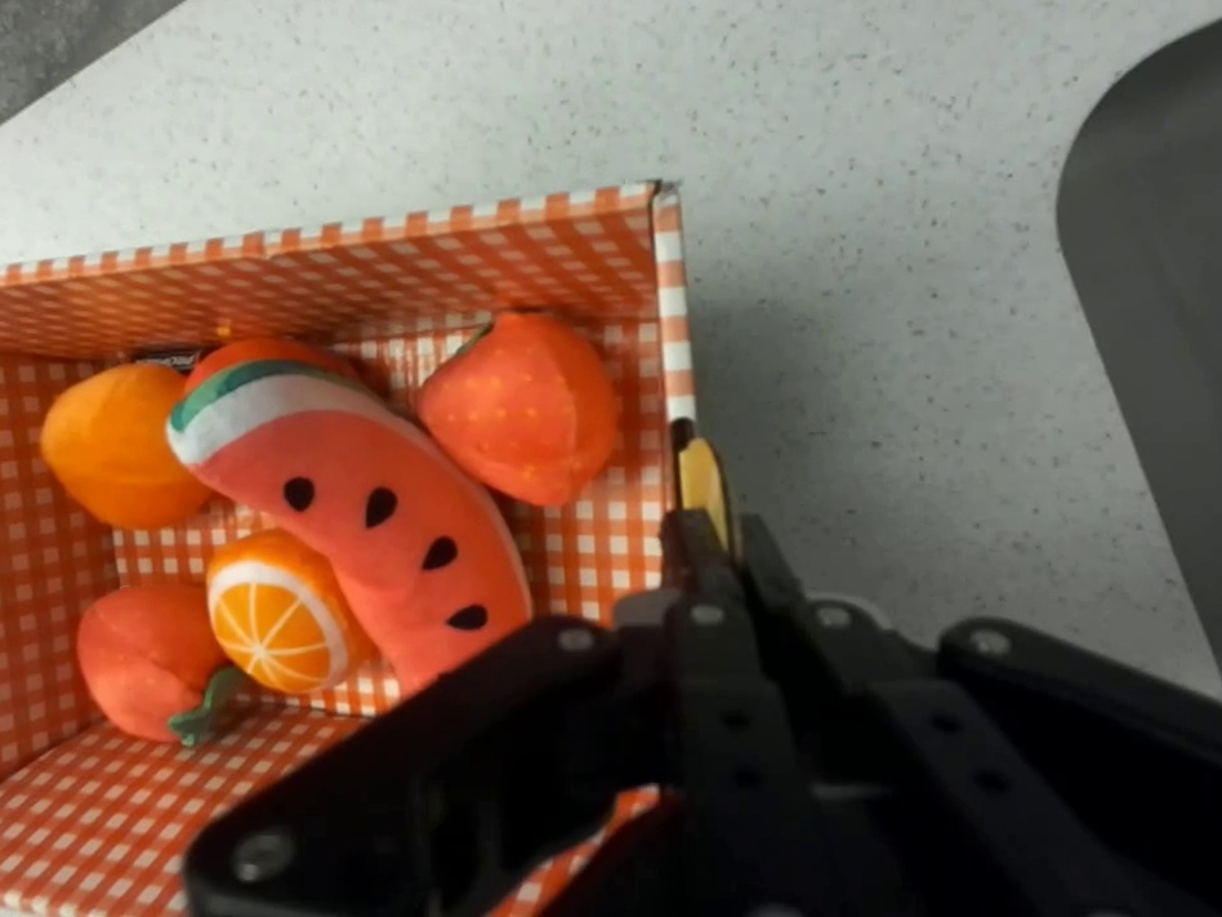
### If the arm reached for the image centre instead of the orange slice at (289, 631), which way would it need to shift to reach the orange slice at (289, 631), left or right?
left

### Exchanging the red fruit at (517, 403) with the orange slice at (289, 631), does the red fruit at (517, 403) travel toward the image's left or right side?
left

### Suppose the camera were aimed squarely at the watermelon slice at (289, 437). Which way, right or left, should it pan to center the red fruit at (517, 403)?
right

